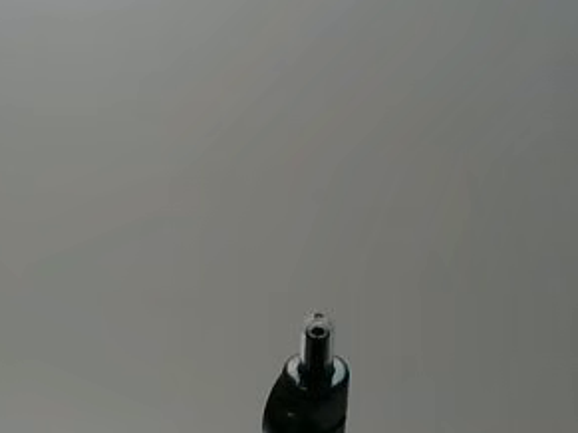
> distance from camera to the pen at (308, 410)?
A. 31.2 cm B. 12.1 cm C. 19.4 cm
B. 12.1 cm
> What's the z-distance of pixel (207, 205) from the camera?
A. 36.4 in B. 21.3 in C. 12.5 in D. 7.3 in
B. 21.3 in
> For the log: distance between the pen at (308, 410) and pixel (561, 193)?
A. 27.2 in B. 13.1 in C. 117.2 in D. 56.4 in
B. 13.1 in
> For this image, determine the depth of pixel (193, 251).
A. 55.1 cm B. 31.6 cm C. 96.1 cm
A. 55.1 cm
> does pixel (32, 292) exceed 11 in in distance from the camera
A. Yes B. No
A. Yes
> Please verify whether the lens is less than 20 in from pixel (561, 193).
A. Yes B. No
A. Yes
